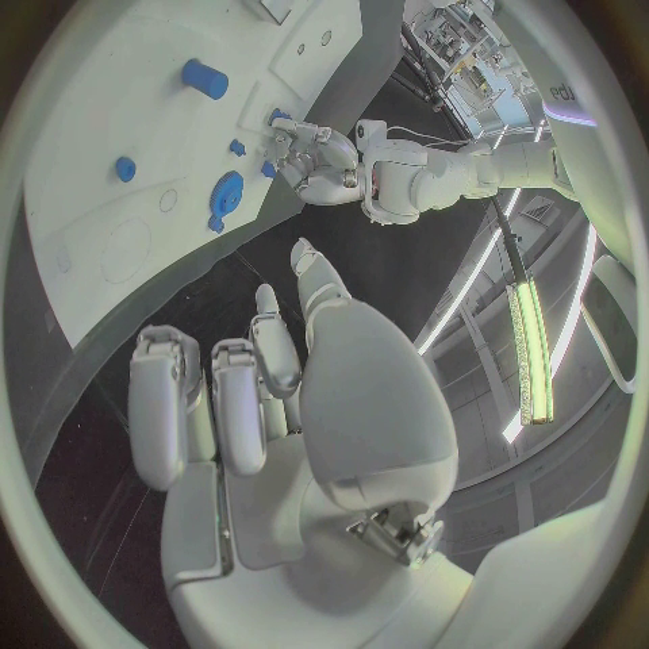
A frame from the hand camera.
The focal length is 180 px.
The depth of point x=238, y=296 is 0.80 m.
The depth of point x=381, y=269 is 1.07 m.
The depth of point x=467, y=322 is 2.23 m.
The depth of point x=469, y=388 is 2.20 m.
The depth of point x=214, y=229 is 0.24 m.
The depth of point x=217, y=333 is 0.70 m.
